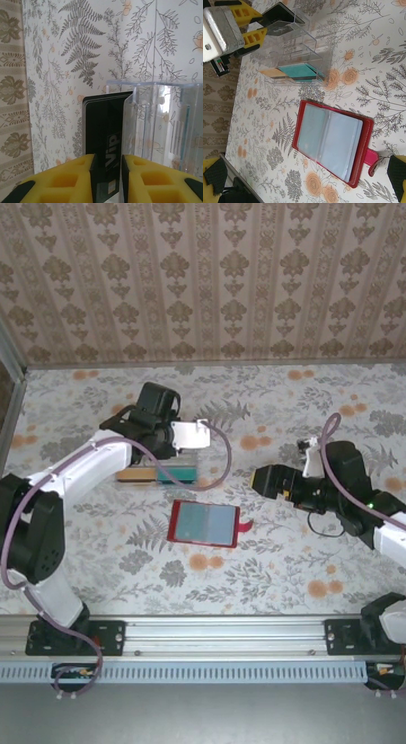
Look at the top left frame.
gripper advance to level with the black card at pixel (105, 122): 0.030 meters
